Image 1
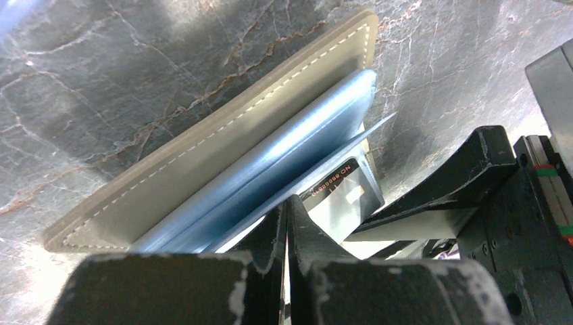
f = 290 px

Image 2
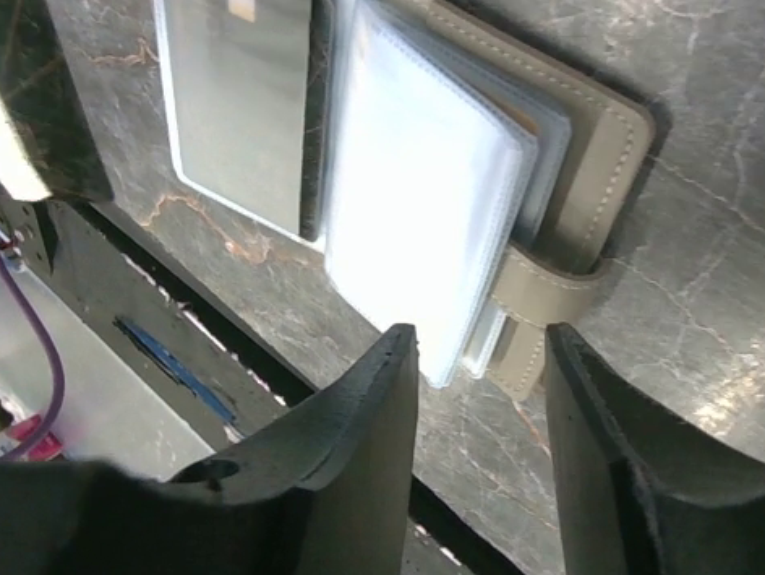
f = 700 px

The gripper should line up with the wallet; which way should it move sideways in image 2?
right
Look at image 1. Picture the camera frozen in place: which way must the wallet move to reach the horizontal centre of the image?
right
